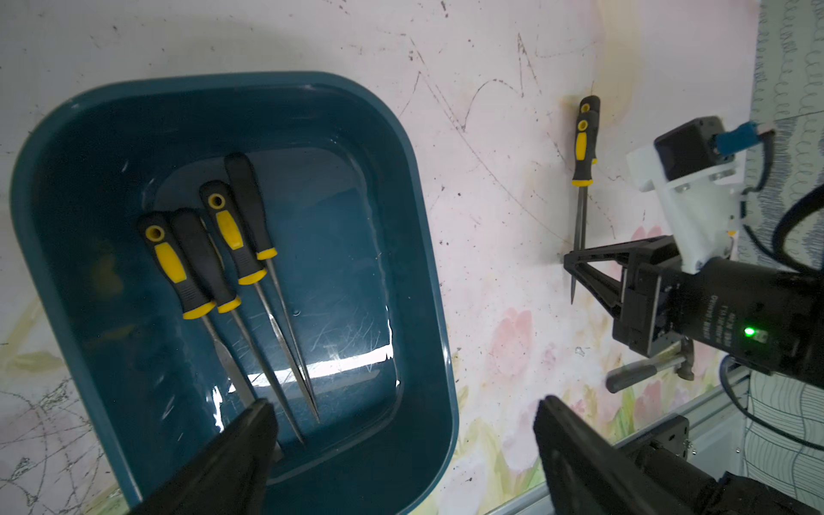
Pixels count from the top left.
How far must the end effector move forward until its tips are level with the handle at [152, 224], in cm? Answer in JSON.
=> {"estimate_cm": 8.7}
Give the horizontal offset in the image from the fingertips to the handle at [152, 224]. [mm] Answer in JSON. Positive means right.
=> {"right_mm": -140}
